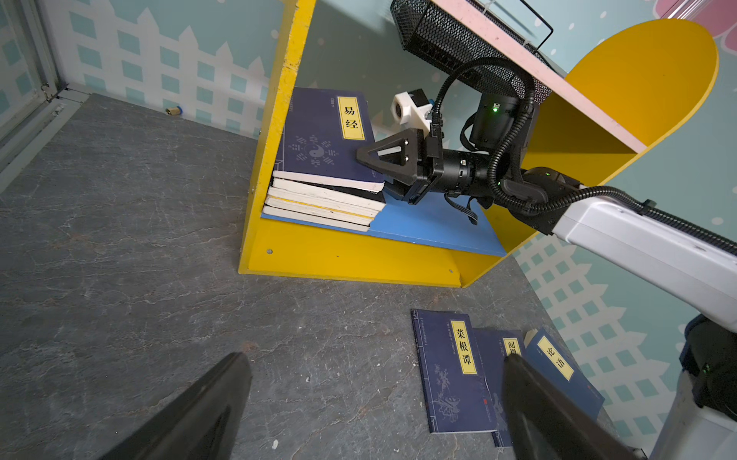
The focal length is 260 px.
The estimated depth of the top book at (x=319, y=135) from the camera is 0.339 meters.
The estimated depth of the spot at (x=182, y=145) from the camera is 0.501 meters.
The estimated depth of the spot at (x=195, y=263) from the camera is 0.381 meters.
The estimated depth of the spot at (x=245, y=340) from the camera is 0.352 meters.
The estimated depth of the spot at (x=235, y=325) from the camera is 0.358 meters.
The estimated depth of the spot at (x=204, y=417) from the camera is 0.072 meters.
